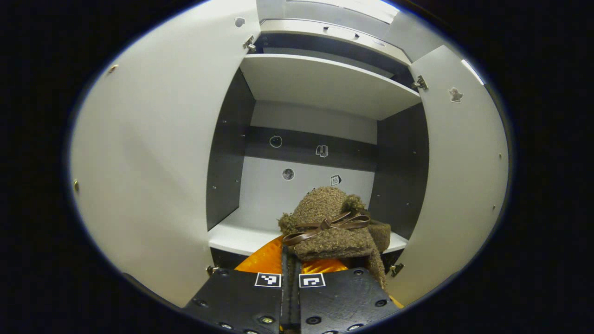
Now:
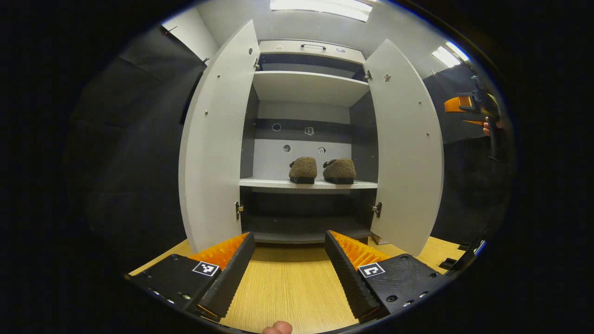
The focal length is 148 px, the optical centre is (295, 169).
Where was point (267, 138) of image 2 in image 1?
[262, 157]
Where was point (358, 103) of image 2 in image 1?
[394, 117]
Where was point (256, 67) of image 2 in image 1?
[249, 49]
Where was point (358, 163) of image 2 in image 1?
[383, 202]
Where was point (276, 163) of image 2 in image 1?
[271, 196]
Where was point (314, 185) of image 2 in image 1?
hidden
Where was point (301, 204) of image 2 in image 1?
hidden
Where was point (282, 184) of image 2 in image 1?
hidden
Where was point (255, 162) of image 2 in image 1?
[243, 192]
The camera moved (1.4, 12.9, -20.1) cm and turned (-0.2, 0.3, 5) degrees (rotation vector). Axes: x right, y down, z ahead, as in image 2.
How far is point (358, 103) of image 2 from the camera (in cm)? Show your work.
Match in image 1: (394, 117)
Lens distortion: too large to triangulate
Estimated depth ≈ 57.8 cm
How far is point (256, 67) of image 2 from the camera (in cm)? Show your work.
Match in image 1: (249, 49)
Lens distortion: too large to triangulate
Estimated depth ≈ 43.4 cm
